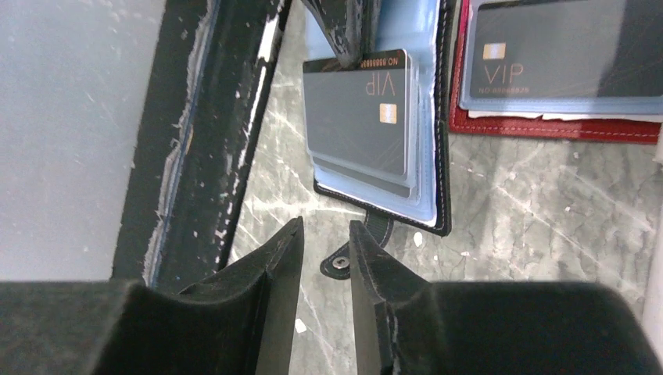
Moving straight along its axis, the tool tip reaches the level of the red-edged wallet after 5.0 centimeters.
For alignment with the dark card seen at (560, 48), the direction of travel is right.
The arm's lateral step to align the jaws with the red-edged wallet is 14.2 centimeters to the right.
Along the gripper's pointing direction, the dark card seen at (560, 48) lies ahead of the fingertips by 8.5 centimeters.
